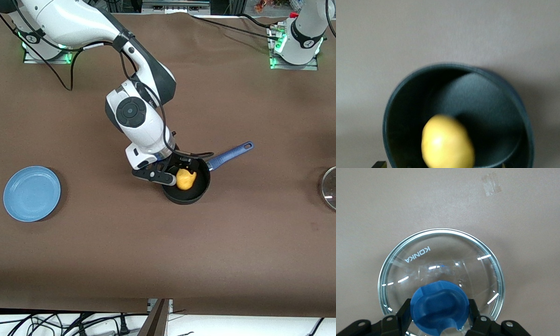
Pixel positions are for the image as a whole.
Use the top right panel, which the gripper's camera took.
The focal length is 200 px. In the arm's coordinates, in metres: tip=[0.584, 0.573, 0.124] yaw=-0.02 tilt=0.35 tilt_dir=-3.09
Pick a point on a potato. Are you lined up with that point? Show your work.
Potato: pixel (448, 147)
Spot straight below the gripper: (481, 125)
Offset right in the picture ≈ -0.026 m
Offset up in the picture ≈ -0.013 m
Picture right, in the arm's axes = (cos(yaw), sin(yaw)) = (cos(-0.02), sin(-0.02)) = (1.000, -0.020)
Picture up, in the arm's axes = (-sin(yaw), cos(yaw)) = (0.020, 1.000)
Move = offset right × picture right + offset up × picture up = -0.026 × (1.000, -0.020) + (-0.013) × (0.020, 1.000) = (-0.026, -0.012) m
Goal = tip + move = (0.584, 0.573) + (-0.026, -0.012) = (0.558, 0.561) m
Distance to move = √((-0.026)² + (-0.012)²) = 0.029 m
Lined up (within 0.02 m)? 0.029 ≥ 0.02, so no
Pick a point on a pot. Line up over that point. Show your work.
Pot: pixel (391, 120)
Spot straight below the gripper: (481, 125)
Offset right in the picture ≈ -0.103 m
Offset up in the picture ≈ 0.016 m
Picture right, in the arm's axes = (cos(yaw), sin(yaw)) = (cos(-0.02), sin(-0.02)) = (1.000, -0.020)
Picture up, in the arm's axes = (-sin(yaw), cos(yaw)) = (0.020, 1.000)
Move = offset right × picture right + offset up × picture up = -0.103 × (1.000, -0.020) + 0.016 × (0.020, 1.000) = (-0.103, 0.018) m
Goal = tip + move = (0.584, 0.573) + (-0.103, 0.018) = (0.481, 0.591) m
Distance to move = √((-0.103)² + 0.018²) = 0.105 m
Lined up already (within 0.02 m)? 0.105 ≥ 0.02, so no
